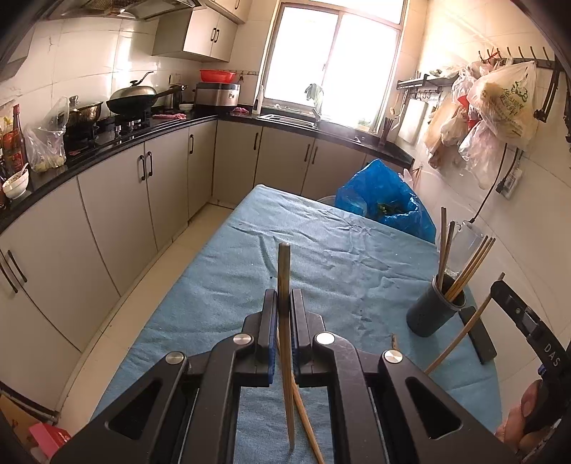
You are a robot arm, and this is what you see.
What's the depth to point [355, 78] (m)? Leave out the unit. 1.52
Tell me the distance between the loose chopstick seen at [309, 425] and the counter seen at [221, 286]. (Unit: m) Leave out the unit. 0.24
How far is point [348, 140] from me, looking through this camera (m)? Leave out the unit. 1.35
